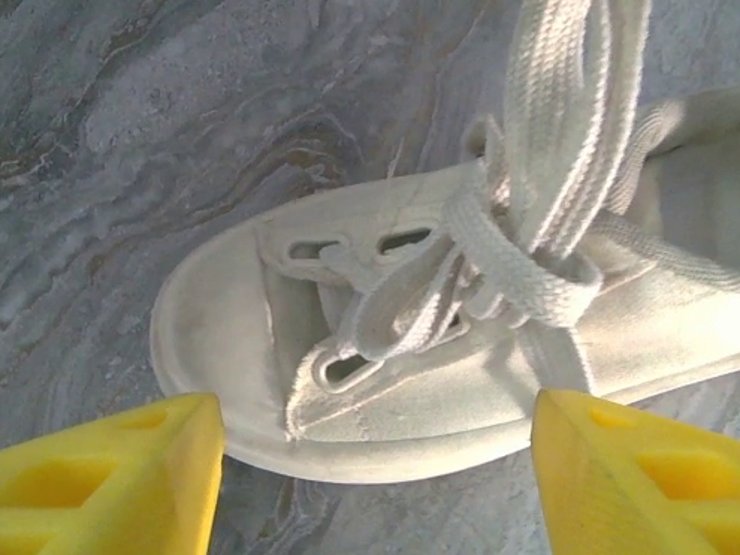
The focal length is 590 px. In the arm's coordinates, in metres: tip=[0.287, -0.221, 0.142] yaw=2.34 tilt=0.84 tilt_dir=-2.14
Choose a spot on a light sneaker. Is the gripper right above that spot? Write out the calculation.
Light sneaker: pixel (619, 253)
Where the gripper would land: (449, 428)
Error right in the image ~ 0.047 m
Error up in the image ~ 0.038 m
Image right, in the arm's axes = (cos(yaw), sin(yaw)) = (cos(2.34), sin(2.34)) = (-0.696, 0.718)
Image up, in the arm's axes = (-sin(yaw), cos(yaw)) = (-0.718, -0.696)
Move = error right * image right + error up * image up = 0.047 * (-0.696, 0.718) + 0.038 * (-0.718, -0.696) = (-0.060, 0.007) m
Target = tip + move = (0.287, -0.221) + (-0.060, 0.007) = (0.227, -0.214) m
Distance to move = sqrt((-0.060)**2 + 0.007**2) = 0.060 m
Lined up (within 0.02 m)? 0.060 >= 0.02, so no
